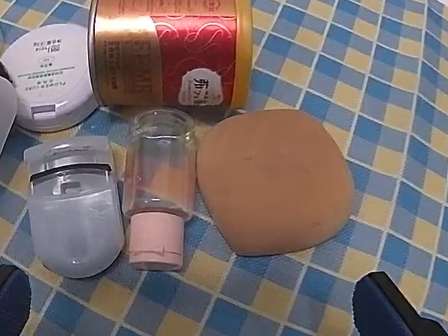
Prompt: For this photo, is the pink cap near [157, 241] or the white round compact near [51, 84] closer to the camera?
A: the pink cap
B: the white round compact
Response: A: the pink cap

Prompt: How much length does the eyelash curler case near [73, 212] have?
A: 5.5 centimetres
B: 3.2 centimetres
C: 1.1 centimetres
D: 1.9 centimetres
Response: A: 5.5 centimetres

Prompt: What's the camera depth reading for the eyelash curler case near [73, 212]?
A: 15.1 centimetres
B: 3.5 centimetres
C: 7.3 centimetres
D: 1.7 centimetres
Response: A: 15.1 centimetres

